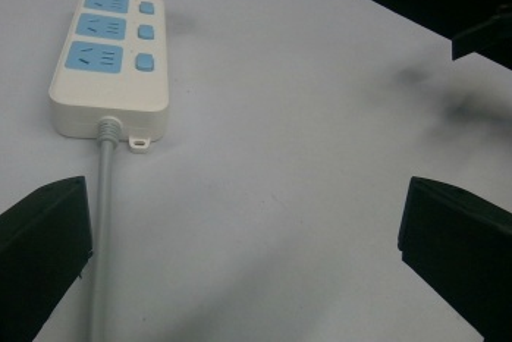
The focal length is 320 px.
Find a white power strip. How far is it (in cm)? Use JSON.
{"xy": [110, 75], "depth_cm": 20.4}
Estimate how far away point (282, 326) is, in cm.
15.2
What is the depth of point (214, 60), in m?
0.30
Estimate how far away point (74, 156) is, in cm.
19.1
